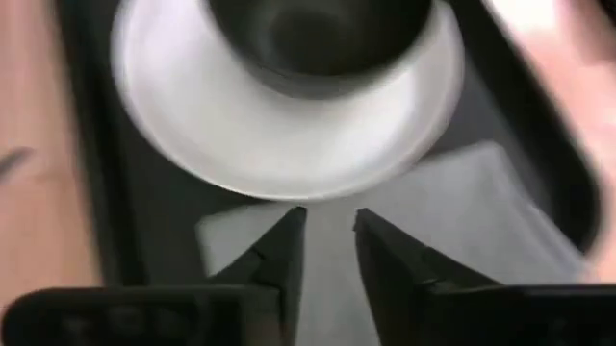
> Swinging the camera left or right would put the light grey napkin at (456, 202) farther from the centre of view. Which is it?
left
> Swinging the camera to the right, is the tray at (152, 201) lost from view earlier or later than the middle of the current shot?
earlier
